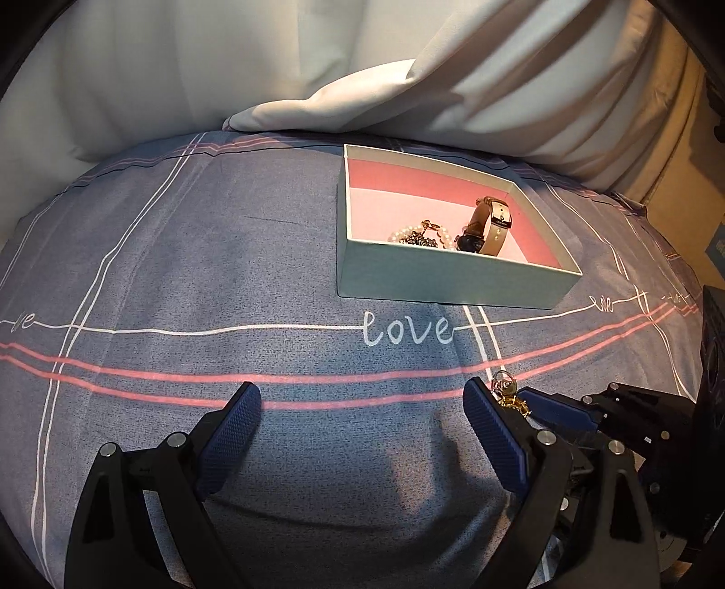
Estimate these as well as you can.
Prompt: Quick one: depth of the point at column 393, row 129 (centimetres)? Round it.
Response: ~36 centimetres.

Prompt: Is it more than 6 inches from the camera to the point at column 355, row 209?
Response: Yes.

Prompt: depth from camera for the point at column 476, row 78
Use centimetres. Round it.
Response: ~23 centimetres.

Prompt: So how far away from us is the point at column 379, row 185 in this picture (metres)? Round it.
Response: ~0.27 metres.

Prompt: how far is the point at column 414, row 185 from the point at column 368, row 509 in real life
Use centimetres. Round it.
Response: ~28 centimetres.

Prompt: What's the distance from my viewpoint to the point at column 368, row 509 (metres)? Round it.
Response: ~0.10 metres.

